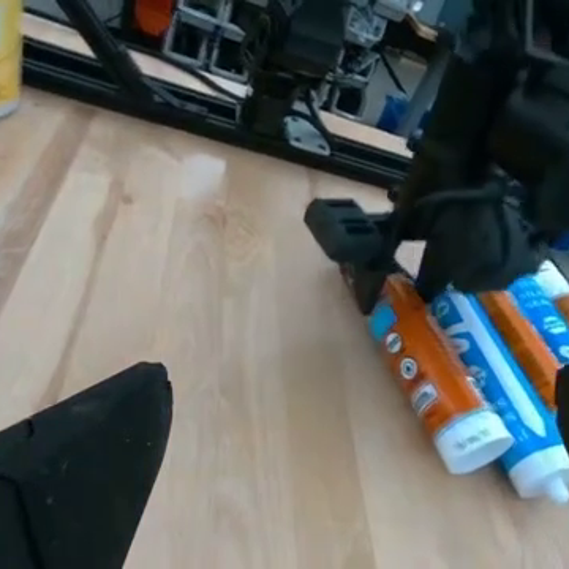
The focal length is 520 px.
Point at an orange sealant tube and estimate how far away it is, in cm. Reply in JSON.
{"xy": [463, 425], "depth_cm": 34.2}
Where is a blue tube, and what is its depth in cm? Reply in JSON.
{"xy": [538, 308], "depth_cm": 47.7}
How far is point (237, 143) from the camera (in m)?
0.576
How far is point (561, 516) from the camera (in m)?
0.367
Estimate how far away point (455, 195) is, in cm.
33.2
